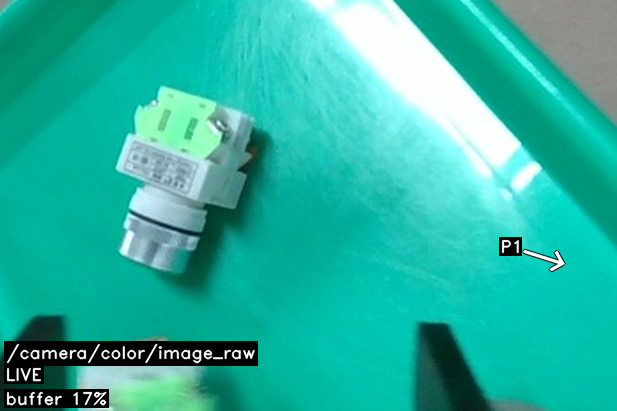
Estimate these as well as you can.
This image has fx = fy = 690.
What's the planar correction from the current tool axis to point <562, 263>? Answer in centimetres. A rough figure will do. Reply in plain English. I'd say 10 centimeters right and 1 centimeter up.
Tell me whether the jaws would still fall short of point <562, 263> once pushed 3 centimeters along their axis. Yep
